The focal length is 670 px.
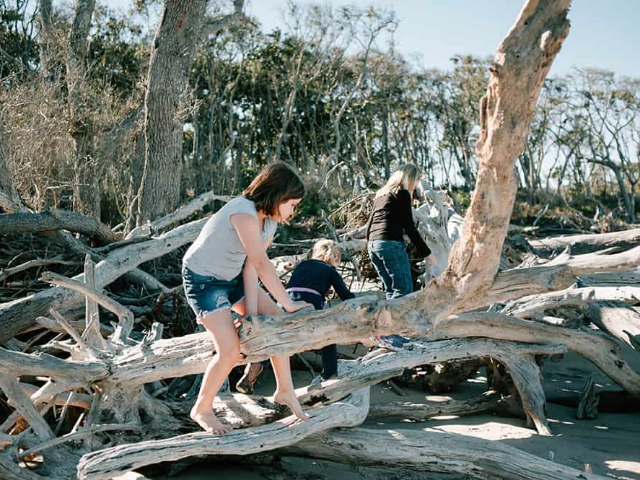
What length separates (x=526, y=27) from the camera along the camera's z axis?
2511 mm

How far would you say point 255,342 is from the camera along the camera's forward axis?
3.68 metres

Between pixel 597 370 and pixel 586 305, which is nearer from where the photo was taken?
pixel 586 305

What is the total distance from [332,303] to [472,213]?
3419 millimetres

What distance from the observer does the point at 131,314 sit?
4997 mm

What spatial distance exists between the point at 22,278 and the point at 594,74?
84.7 ft

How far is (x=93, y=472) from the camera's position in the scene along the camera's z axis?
140 inches

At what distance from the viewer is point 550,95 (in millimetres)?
27648

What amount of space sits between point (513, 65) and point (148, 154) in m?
7.27

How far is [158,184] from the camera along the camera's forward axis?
29.8 feet

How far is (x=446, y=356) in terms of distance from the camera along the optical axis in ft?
17.4

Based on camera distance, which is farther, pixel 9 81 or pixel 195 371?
pixel 9 81

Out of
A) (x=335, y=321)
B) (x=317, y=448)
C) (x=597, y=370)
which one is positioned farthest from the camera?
(x=597, y=370)

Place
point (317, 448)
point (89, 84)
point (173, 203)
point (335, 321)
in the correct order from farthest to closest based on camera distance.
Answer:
1. point (89, 84)
2. point (173, 203)
3. point (317, 448)
4. point (335, 321)

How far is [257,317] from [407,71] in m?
25.1

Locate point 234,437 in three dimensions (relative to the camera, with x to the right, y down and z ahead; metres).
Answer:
(-0.48, 1.10, 3.78)

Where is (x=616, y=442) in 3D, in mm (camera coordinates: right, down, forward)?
(2253, 1535, 5116)

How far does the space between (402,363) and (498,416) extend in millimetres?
1433

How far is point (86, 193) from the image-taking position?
1148 centimetres

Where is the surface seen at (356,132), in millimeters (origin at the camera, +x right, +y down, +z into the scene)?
(1438, -4285, 26898)

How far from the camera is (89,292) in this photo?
15.0ft

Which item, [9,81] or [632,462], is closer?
[632,462]

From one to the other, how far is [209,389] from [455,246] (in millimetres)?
1569
